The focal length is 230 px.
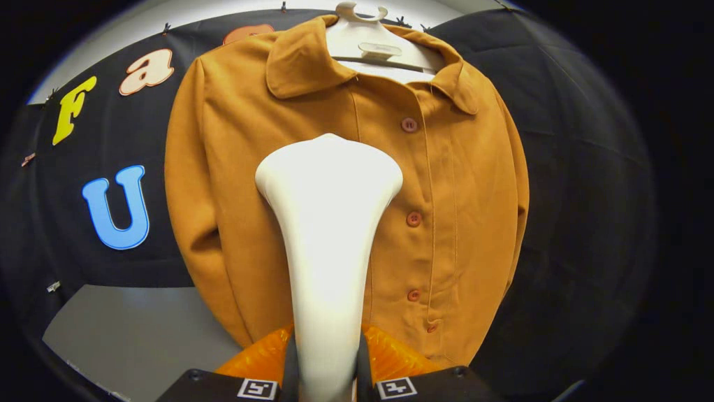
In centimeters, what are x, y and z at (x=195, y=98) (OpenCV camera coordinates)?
(-14.1, -11.5, 15.0)

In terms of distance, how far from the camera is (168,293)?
10.09 inches

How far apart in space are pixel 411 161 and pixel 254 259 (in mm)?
172

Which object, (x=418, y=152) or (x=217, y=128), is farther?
(x=418, y=152)

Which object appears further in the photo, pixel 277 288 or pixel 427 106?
pixel 427 106

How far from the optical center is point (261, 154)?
170 millimetres

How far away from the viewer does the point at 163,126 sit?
0.500 m

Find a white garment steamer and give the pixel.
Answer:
(328, 203)

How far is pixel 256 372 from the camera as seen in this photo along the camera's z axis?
61 mm

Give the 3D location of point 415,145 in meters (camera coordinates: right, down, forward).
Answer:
(0.057, -0.062, 0.212)

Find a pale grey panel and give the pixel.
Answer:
[135,336]

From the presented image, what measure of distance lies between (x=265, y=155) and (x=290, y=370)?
0.553 feet

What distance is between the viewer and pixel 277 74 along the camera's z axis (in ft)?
0.555

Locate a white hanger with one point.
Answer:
(366,40)

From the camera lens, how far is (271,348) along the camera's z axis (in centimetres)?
8.6

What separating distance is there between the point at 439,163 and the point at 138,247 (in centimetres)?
87.9

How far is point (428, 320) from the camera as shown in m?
0.227

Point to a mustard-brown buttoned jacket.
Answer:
(457, 196)

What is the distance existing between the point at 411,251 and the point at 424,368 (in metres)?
0.155

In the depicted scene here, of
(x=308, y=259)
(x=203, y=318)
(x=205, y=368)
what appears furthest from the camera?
(x=203, y=318)

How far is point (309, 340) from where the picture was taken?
0.295 ft

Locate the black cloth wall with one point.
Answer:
(575, 176)
